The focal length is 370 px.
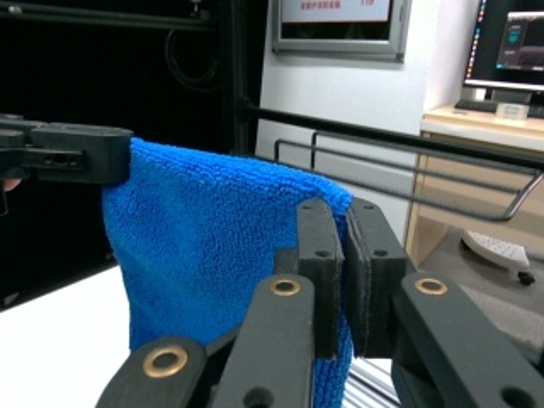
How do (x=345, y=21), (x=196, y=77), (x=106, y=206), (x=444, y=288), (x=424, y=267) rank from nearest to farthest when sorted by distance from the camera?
(x=444, y=288) < (x=106, y=206) < (x=345, y=21) < (x=196, y=77) < (x=424, y=267)

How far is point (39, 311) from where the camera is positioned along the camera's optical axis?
0.51m

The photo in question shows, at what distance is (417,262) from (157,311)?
65.85 inches

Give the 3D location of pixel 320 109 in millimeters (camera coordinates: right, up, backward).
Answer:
(217, 418, -1626)

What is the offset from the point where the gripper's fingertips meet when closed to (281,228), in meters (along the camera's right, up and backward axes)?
(-0.015, -0.002, -0.013)

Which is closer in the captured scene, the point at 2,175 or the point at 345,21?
the point at 2,175

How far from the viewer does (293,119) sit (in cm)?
140.2

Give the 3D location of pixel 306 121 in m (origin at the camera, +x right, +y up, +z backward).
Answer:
(0.131, 0.304, -1.358)

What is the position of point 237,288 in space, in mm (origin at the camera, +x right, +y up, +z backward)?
(-15, -36, -161)

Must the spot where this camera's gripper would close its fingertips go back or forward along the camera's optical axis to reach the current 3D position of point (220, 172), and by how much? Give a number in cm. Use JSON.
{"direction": "forward", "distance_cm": 3.7}

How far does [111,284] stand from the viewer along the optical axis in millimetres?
566

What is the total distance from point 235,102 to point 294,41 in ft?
1.29

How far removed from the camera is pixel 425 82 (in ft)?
4.22

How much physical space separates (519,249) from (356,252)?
6.282 feet

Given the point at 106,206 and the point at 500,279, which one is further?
the point at 500,279

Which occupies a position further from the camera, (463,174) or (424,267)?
(424,267)

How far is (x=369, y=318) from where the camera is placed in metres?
0.08

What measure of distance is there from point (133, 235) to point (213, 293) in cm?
5.2

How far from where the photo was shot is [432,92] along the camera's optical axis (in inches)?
53.21

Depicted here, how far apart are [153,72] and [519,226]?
1.47 meters

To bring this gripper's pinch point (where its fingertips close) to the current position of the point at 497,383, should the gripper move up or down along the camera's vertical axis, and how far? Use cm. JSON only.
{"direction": "down", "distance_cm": 1.6}

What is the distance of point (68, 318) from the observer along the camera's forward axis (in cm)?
50.1

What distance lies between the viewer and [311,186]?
0.12 m

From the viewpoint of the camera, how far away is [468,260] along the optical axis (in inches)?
68.79

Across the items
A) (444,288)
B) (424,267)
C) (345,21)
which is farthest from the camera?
(424,267)

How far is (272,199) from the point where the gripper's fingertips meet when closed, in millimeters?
22

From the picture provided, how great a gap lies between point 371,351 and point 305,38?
1689mm
